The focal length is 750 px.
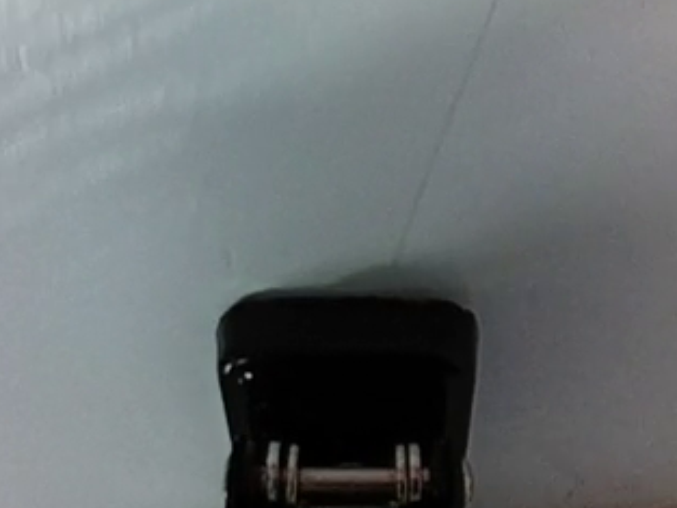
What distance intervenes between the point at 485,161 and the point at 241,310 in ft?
0.108

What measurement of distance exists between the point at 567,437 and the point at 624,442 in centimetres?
1.1

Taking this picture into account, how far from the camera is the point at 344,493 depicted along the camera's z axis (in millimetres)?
76

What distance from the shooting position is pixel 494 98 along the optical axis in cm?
7.5

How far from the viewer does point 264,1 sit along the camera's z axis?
0.068 m

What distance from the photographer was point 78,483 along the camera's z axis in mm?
118

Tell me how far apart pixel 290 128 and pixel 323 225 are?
1.3 cm

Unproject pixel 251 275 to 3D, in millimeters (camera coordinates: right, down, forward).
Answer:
(-10, 3, 89)

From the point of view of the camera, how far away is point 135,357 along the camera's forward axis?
0.098 meters

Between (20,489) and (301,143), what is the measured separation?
0.086m

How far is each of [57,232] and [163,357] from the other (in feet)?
0.077

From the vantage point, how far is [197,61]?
71 mm

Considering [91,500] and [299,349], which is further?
[91,500]

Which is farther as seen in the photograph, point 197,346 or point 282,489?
point 197,346

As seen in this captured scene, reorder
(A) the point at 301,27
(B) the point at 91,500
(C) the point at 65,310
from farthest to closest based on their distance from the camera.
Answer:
(B) the point at 91,500 > (C) the point at 65,310 > (A) the point at 301,27

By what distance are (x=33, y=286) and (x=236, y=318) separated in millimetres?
28

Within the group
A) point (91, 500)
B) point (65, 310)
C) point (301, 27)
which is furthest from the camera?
point (91, 500)

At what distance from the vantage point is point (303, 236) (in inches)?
3.37

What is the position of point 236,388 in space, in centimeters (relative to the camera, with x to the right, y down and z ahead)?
(-1.1, 1.5, 8.1)

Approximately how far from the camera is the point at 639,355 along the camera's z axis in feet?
0.332

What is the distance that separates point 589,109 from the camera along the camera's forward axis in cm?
7.6

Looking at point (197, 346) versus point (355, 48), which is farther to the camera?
point (197, 346)

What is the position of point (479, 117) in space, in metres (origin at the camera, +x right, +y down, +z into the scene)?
(0.015, -0.014, 0.076)
